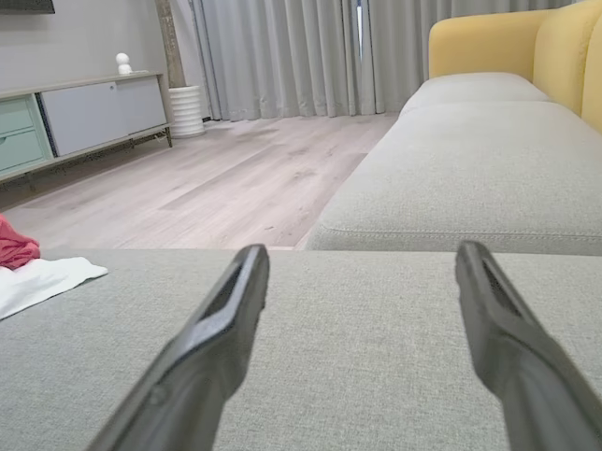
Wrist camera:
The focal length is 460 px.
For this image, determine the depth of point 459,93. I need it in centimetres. 171.5 cm
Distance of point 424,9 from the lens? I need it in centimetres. 336.3 cm
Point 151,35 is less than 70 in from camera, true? Nope
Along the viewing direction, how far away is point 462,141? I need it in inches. 36.4 in
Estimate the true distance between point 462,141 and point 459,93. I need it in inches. 35.5 in
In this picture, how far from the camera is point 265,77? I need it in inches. 156.5 in
